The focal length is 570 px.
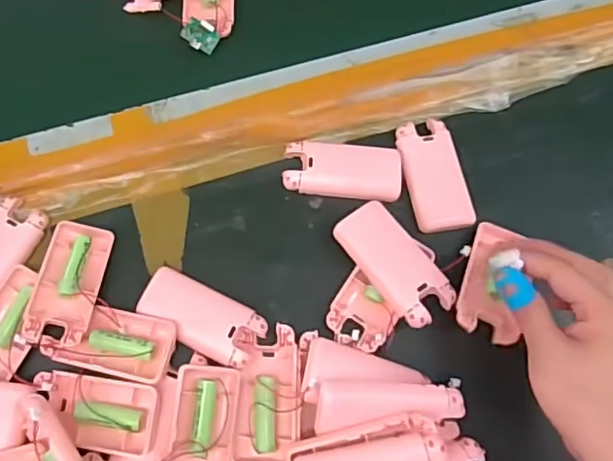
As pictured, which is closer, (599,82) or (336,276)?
(336,276)

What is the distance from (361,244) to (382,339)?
7.0cm

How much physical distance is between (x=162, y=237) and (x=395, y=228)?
7.17 inches

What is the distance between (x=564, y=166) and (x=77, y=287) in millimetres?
408

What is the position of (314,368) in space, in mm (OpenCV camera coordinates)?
(1, 94, 408)

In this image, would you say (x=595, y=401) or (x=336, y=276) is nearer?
(x=595, y=401)

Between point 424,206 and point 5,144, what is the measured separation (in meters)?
0.343

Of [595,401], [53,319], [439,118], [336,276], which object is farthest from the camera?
[439,118]

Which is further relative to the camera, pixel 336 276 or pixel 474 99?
pixel 474 99

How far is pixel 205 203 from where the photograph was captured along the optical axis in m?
0.463

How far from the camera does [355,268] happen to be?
44.6 cm

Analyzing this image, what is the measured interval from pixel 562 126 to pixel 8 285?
1.552ft

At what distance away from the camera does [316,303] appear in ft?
1.458

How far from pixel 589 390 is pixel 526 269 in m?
0.075

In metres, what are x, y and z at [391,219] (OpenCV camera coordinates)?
(0.061, -0.010, 0.448)

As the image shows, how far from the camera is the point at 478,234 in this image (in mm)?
466

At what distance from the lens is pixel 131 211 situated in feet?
1.470

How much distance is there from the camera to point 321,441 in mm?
382

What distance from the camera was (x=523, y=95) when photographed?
20.54 inches

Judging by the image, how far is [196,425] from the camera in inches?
15.42

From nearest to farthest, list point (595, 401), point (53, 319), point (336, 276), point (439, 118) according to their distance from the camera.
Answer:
point (595, 401)
point (53, 319)
point (336, 276)
point (439, 118)

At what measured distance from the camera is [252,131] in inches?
18.29

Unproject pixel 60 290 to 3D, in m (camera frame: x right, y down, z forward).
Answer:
(-0.182, 0.044, 0.397)
